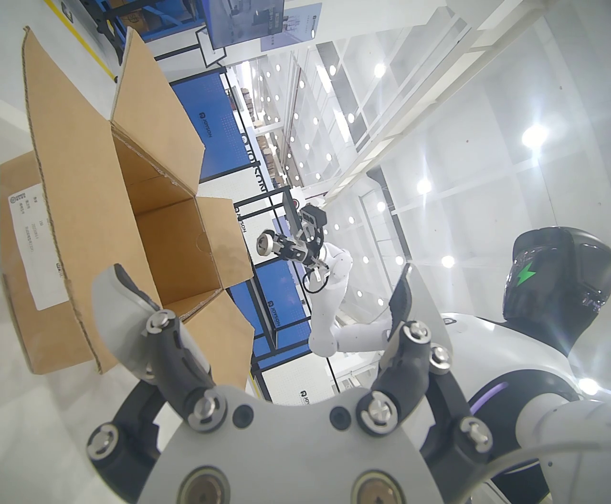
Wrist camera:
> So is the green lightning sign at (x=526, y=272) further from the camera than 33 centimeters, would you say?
yes
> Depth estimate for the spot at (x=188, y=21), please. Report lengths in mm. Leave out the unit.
2389
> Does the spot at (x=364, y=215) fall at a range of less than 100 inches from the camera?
no
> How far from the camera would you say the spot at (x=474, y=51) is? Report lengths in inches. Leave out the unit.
123.3
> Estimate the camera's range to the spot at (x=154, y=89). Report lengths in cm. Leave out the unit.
29.5
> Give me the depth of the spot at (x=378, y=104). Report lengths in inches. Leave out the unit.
184.4
